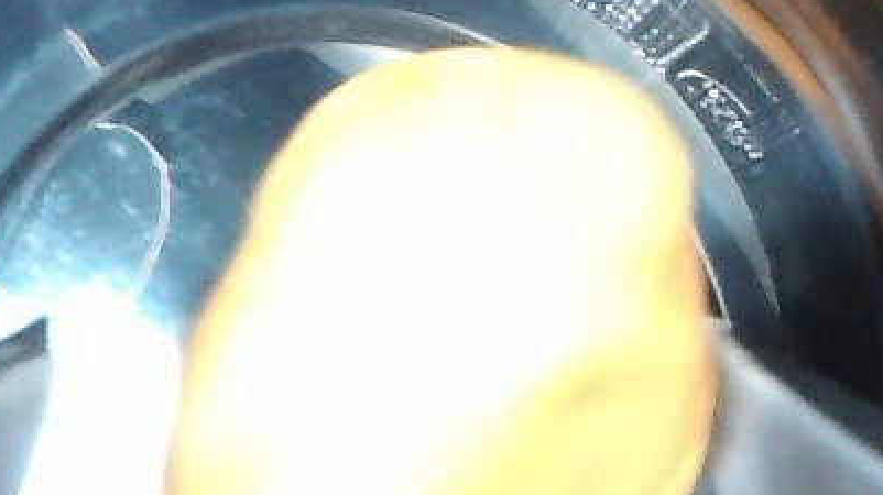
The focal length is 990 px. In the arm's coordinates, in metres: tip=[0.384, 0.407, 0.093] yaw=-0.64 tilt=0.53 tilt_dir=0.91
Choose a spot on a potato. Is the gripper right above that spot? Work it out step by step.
Potato: pixel (448, 361)
Going straight down, the gripper lands at: (375, 340)
Error right in the picture ~ 0.006 m
Error up in the picture ~ 0.000 m
Picture right, in the arm's axes = (cos(yaw), sin(yaw)) = (cos(-0.64), sin(-0.64)) = (0.802, -0.597)
Picture up, in the arm's axes = (-sin(yaw), cos(yaw)) = (0.597, 0.802)
Move = error right * picture right + error up * picture up = 0.006 * (0.802, -0.597) + 0.000 * (0.597, 0.802) = (0.005, -0.004) m
New position = tip + move = (0.384, 0.407) + (0.005, -0.004) = (0.389, 0.403) m
Length of the move = sqrt(0.005**2 + (-0.004)**2) = 0.006 m
Lined up (within 0.02 m)? 0.006 < 0.02, so yes
